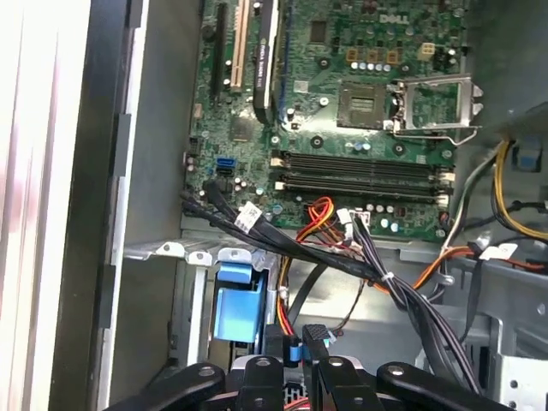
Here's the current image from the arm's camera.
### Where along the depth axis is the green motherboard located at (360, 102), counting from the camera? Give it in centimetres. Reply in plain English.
Along the camera's viewing axis, the green motherboard located at (360, 102) is 31.4cm out.

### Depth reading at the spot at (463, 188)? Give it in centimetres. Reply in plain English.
The scene depth at the spot at (463, 188) is 31.1cm.

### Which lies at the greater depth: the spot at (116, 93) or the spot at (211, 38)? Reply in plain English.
Of the spot at (116, 93) and the spot at (211, 38), the more remote from the camera is the spot at (211, 38).

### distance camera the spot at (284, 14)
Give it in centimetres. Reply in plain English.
Relative to the camera, the spot at (284, 14) sits at a depth of 31.8cm.

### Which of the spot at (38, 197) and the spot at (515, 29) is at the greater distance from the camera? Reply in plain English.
Between the spot at (38, 197) and the spot at (515, 29), the more distant from the lens is the spot at (38, 197).

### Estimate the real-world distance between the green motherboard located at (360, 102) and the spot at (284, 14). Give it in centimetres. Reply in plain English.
In the real scene, the green motherboard located at (360, 102) and the spot at (284, 14) are separated by 11.0cm, point to point.

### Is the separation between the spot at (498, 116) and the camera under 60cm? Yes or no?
yes

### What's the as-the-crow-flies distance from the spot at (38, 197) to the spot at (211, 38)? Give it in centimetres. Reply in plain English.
The distance of the spot at (38, 197) from the spot at (211, 38) is about 24.1cm.

